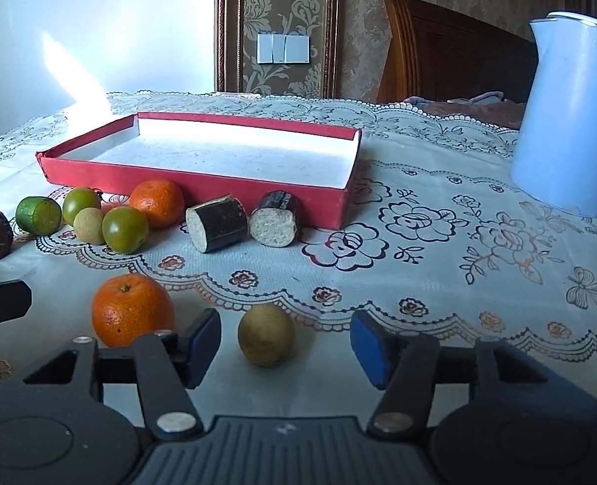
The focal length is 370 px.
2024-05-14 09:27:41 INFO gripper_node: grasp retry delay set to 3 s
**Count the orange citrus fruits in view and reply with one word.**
Two

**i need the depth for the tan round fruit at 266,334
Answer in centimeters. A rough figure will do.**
17cm

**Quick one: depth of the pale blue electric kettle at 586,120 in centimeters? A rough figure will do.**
30cm

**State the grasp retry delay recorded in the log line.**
The grasp retry delay is 3 s.

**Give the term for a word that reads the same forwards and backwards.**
A palindrome

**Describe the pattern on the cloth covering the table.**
The cloth has outlined flowers and leaves with scalloped, lace-like borders.

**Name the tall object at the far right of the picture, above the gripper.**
It is a light blue pitcher or kettle.

